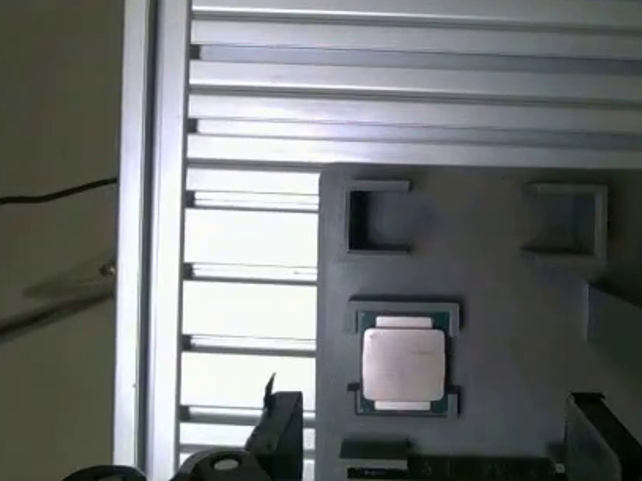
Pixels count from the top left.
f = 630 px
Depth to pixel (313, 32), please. Approx. 33.3 cm.
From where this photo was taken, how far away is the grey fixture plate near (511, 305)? Approx. 32.4 cm.
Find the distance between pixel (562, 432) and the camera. Approx. 32.6 cm.
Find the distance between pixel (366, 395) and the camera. Approx. 32.2 cm.
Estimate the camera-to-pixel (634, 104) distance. Approx. 31.5 cm.
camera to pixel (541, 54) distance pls Approx. 31.9 cm.
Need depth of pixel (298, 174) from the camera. Approx. 33.9 cm.
